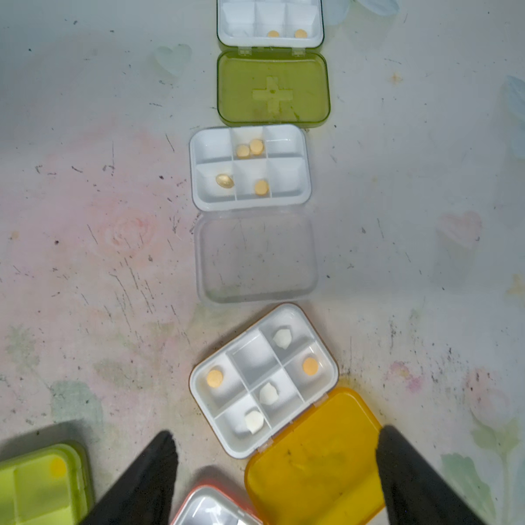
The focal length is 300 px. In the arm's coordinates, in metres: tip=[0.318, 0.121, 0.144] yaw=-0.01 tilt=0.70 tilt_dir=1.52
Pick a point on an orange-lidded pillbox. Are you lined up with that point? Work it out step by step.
Orange-lidded pillbox: at (264, 382)
Where the gripper would land if it went straight down: (263, 387)
Gap right in the picture: about 0.001 m
Gap up in the picture: about 0.003 m
Picture right, in the arm's axes = (cos(yaw), sin(yaw)) = (cos(-0.01), sin(-0.01)) = (1.000, -0.010)
Picture up, in the arm's axes = (-sin(yaw), cos(yaw)) = (0.010, 1.000)
Move = gap right * picture right + gap up * picture up = 0.001 * (1.000, -0.010) + 0.003 * (0.010, 1.000) = (0.001, 0.003) m
New position = tip + move = (0.318, 0.121) + (0.001, 0.003) = (0.319, 0.124) m
Distance to move = sqrt(0.001^2 + 0.003^2) = 0.003 m
Lined up (within 0.02 m)? 0.003 < 0.02, so yes
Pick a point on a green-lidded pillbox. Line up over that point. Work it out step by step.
Green-lidded pillbox: at (273, 89)
Where the gripper would land if it went straight down: (263, 387)
Gap right in the picture: about 0.006 m
Gap up in the picture: about 0.242 m
Picture right, in the arm's axes = (cos(yaw), sin(yaw)) = (cos(-0.01), sin(-0.01)) = (1.000, -0.010)
Picture up, in the arm's axes = (-sin(yaw), cos(yaw)) = (0.010, 1.000)
Move = gap right * picture right + gap up * picture up = 0.006 * (1.000, -0.010) + 0.242 * (0.010, 1.000) = (0.008, 0.242) m
New position = tip + move = (0.318, 0.121) + (0.008, 0.242) = (0.326, 0.363) m
Distance to move = sqrt(0.008^2 + 0.242^2) = 0.242 m
Already lined up (within 0.02 m)? 0.242 >= 0.02, so no
